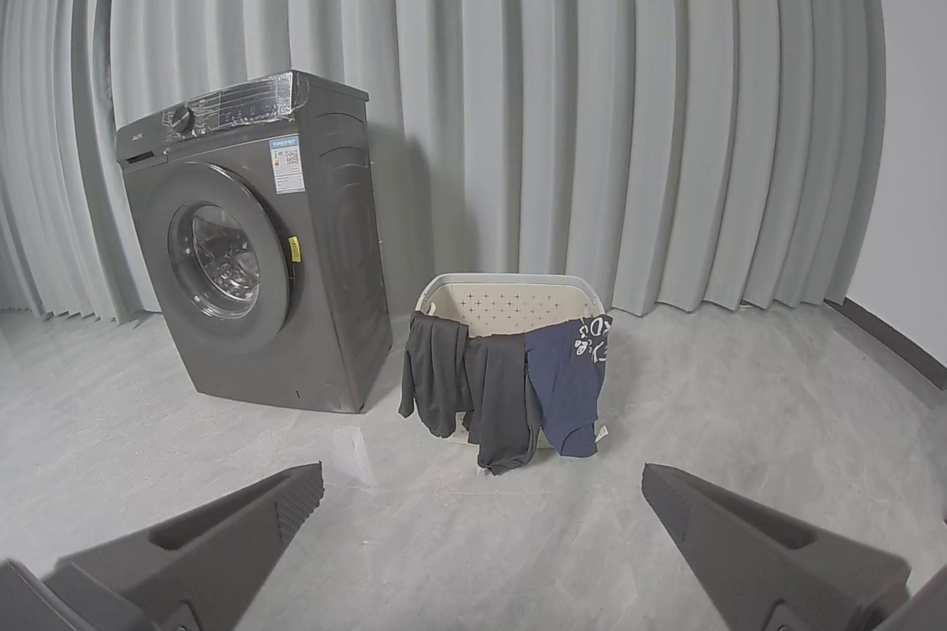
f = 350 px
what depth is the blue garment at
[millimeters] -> roughly 601 millimetres
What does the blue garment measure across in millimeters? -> roughly 130 millimetres
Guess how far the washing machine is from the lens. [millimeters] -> roughly 619 millimetres
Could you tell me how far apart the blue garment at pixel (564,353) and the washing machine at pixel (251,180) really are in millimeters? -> roughly 710 millimetres
